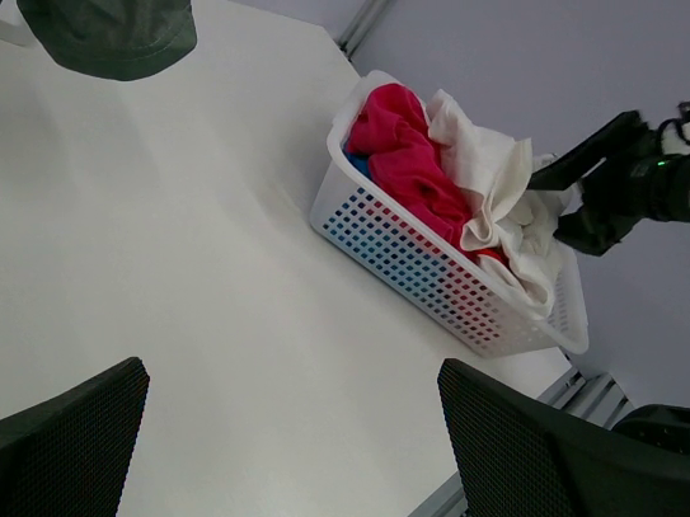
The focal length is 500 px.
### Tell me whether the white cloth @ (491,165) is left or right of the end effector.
Right

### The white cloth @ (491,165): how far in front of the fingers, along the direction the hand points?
About 34.3 centimeters

